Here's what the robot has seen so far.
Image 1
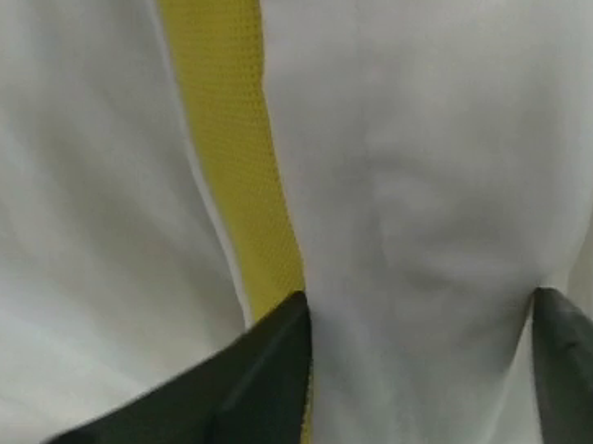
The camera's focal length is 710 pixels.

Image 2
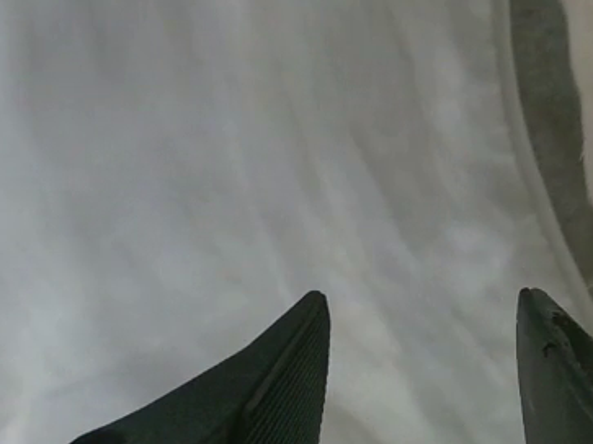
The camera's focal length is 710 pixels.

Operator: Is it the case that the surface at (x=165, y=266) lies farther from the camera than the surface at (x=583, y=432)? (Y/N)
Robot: Y
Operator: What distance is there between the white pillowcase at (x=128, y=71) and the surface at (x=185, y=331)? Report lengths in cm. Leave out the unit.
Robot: 7
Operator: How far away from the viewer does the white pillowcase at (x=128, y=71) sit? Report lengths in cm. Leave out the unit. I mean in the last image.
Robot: 17
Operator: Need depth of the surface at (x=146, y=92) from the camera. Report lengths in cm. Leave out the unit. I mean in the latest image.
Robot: 17
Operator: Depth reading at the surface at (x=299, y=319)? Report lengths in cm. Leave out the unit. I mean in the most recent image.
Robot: 13
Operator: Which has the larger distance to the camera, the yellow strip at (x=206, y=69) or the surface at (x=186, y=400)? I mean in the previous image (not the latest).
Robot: yellow strip at (x=206, y=69)
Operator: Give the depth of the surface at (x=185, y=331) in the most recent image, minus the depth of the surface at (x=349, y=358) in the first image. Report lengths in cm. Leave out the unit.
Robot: 5
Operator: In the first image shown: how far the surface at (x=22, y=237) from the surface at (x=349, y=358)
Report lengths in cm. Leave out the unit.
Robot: 9
